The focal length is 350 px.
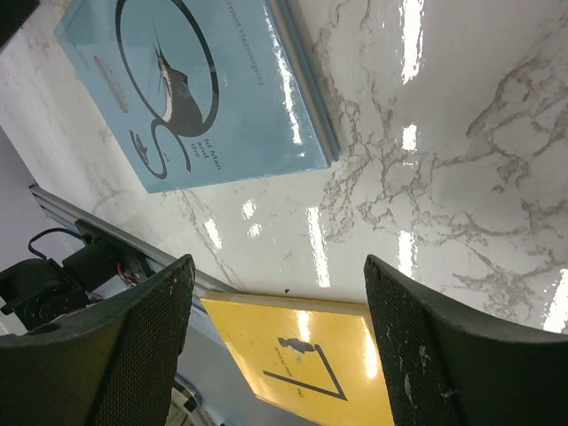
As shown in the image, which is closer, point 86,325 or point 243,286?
point 86,325

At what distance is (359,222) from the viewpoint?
0.199 meters

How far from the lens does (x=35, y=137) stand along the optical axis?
492mm

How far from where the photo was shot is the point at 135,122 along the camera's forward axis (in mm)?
268

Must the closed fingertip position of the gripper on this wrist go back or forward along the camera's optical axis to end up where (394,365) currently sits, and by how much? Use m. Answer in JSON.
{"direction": "back", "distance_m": 0.040}

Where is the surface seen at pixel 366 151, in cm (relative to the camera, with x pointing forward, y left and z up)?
(17.1, -4.2, 3.1)

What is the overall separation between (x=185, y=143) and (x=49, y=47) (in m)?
0.199

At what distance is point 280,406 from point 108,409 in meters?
0.352

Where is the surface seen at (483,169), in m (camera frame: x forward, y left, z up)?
(0.141, -0.082, 0.018)

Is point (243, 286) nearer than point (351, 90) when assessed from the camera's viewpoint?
No

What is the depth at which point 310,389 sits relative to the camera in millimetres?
317

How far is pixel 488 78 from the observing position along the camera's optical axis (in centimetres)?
12.3

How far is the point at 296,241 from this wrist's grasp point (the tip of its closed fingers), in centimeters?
9.7

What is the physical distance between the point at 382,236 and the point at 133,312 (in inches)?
5.59

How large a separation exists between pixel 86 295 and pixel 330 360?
0.375m

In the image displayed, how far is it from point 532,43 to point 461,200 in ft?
0.214

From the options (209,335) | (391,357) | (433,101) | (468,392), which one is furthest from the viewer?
(209,335)

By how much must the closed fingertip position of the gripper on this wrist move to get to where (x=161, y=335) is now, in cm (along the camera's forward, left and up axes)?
(-4.1, 3.6, -1.7)

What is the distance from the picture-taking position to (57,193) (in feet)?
1.934

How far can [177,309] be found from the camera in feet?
0.406

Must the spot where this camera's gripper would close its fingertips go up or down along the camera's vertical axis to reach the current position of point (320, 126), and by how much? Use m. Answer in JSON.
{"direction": "up", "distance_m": 0.063}

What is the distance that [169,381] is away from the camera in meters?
0.116

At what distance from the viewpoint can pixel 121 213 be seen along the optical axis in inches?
17.48

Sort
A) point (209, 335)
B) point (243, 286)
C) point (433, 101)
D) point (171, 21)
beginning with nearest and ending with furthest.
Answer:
point (433, 101)
point (171, 21)
point (243, 286)
point (209, 335)

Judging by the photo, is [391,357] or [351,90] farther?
[351,90]

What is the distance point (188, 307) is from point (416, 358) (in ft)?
0.288

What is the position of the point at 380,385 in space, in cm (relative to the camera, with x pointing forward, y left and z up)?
(24.7, -7.0, -12.3)
